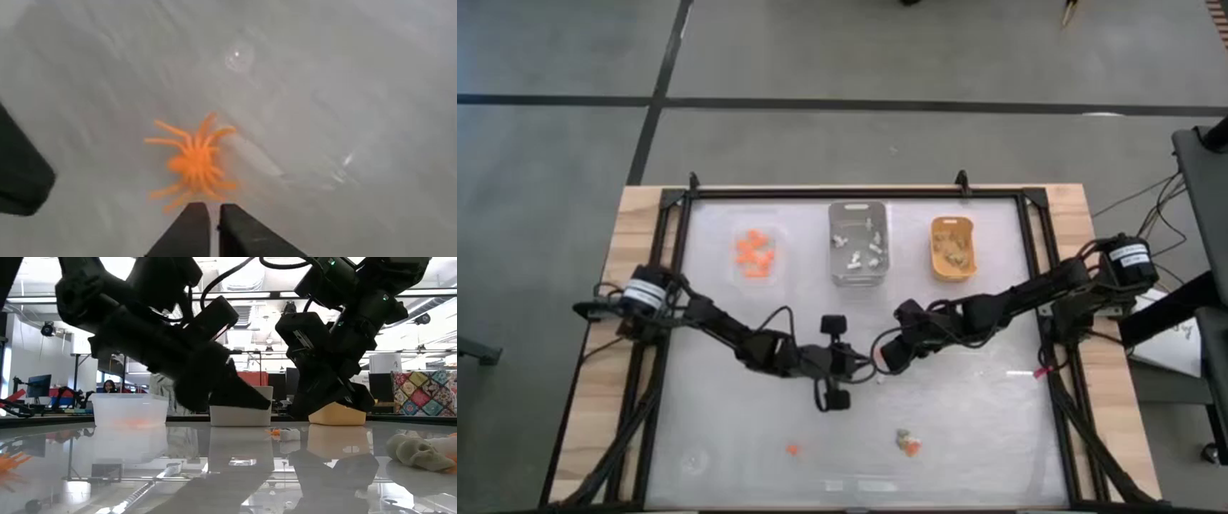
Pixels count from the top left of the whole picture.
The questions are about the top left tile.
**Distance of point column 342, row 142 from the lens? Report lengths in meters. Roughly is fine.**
Estimated at 0.12 meters.

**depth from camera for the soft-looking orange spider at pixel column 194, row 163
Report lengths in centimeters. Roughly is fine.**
I'd say 14 centimeters.

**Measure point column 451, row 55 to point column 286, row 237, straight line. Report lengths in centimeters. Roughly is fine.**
About 6 centimeters.

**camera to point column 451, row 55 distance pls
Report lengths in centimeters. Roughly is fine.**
Point column 451, row 55 sits about 11 centimeters away.

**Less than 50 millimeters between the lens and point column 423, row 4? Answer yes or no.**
No.

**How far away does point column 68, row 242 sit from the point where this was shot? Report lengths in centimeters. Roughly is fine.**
Depth: 16 centimeters.

